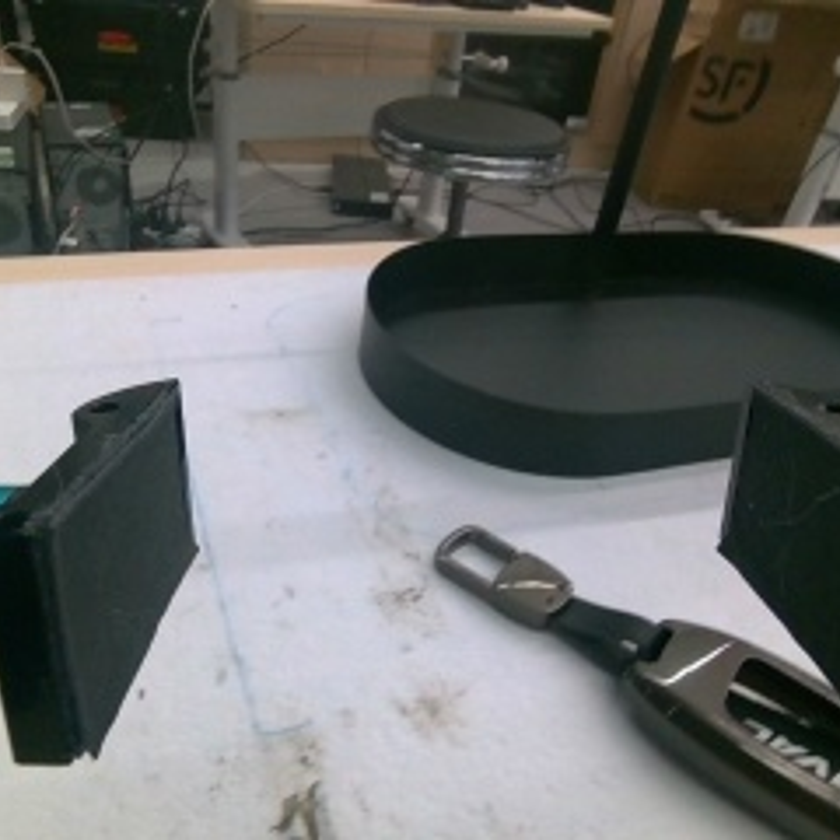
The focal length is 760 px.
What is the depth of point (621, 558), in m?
0.252
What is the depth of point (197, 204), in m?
2.011
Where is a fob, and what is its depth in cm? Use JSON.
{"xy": [733, 708], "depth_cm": 19.3}
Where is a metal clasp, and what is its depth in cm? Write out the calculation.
Location: (530, 589)
Edge pixels: (445, 536), (559, 611)
Size in pixels = √((559 - 445)² + (611 - 536)²) = 136 px
Actual size ≈ 4.3 cm
Depth = focal length · actual size / size in pixels = 760 · 4.3 / 136 = 24.0 cm
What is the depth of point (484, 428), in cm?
27.7
